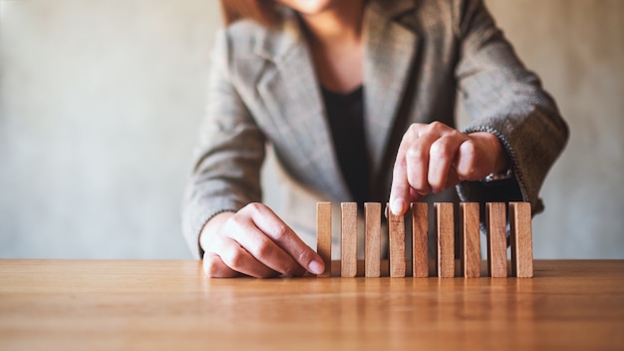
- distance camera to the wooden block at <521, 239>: 72.8 cm
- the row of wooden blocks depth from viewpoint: 73.5 cm
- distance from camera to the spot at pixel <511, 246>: 73.8 cm
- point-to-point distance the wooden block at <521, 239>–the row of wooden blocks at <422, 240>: 9.9 cm
